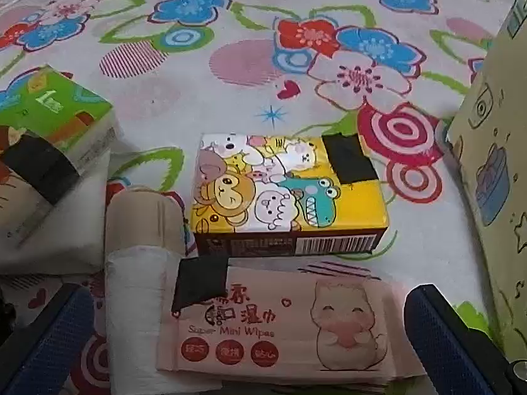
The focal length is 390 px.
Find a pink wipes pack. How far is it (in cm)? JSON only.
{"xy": [235, 323], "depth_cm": 11.9}
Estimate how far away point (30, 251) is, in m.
0.141
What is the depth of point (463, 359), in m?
0.072
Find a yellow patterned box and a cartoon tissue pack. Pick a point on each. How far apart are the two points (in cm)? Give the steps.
Yellow patterned box: at (266, 194), depth: about 14.6 cm
Cartoon tissue pack: at (42, 132), depth: about 14.0 cm
Offset in the image plane: about 9.3 cm
Depth offset = 14.6 - 14.0 = 0.6 cm
Straight-line distance = sqrt(offset in the image plane^2 + depth offset^2) = sqrt(9.3^2 + 0.6^2) = 9.3 cm
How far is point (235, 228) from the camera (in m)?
0.138
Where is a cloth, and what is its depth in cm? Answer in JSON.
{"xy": [189, 50], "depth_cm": 27.6}
